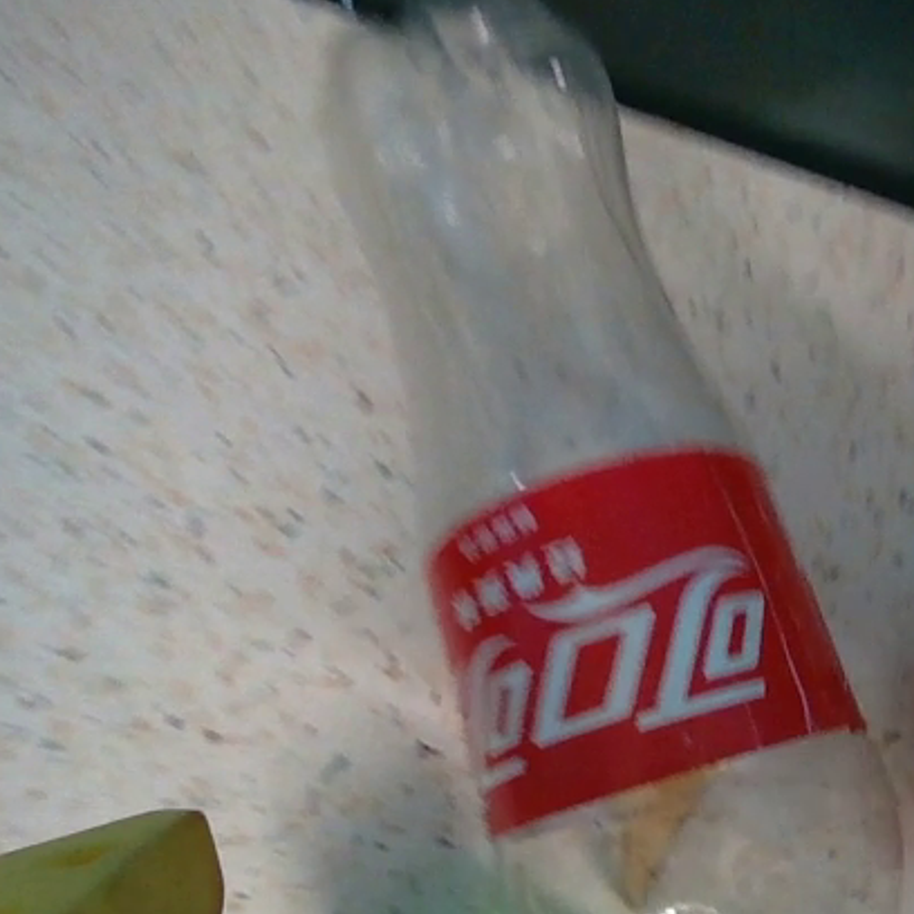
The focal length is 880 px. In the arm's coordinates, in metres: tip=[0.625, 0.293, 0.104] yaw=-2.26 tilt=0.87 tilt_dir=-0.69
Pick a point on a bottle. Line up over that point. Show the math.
Bottle: pixel (691, 845)
Spot straight below the gripper: (600, 879)
Error right in the picture ~ 0.017 m
Error up in the picture ~ 0.006 m
Picture right, in the arm's axes = (cos(yaw), sin(yaw)) = (cos(-2.26), sin(-2.26)) = (-0.636, -0.772)
Picture up, in the arm's axes = (-sin(yaw), cos(yaw)) = (0.772, -0.636)
Move = error right * picture right + error up * picture up = 0.017 * (-0.636, -0.772) + 0.006 * (0.772, -0.636) = (-0.006, -0.017) m
New position = tip + move = (0.625, 0.293) + (-0.006, -0.017) = (0.619, 0.276) m
Distance to move = sqrt((-0.006)**2 + (-0.017)**2) = 0.018 m
Already lined up (within 0.02 m)? 0.018 < 0.02, so yes
